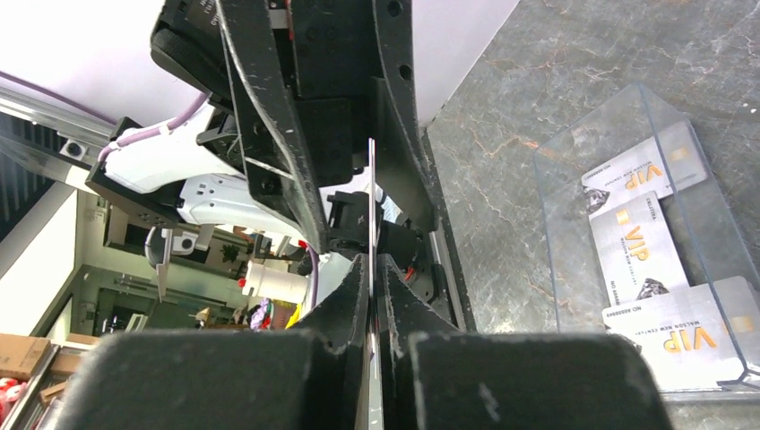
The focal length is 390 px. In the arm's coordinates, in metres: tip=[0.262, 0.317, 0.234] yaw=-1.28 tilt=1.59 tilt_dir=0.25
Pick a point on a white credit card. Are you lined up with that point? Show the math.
White credit card: pixel (642, 269)
Where the gripper would land if it went straight down: (679, 366)
Gap right in the picture: about 0.003 m
Gap up in the picture: about 0.073 m
Picture right, in the arm's axes = (cos(yaw), sin(yaw)) = (cos(-1.28), sin(-1.28)) = (0.287, -0.958)
Picture up, in the arm's axes = (-sin(yaw), cos(yaw)) = (0.958, 0.287)
Move = gap right * picture right + gap up * picture up = 0.003 * (0.287, -0.958) + 0.073 * (0.958, 0.287) = (0.071, 0.018) m
Target = tip + move = (0.262, 0.317) + (0.071, 0.018) = (0.333, 0.335) m
Length of the move = sqrt(0.071^2 + 0.018^2) = 0.073 m
Lined up (within 0.02 m)? 0.073 >= 0.02, so no
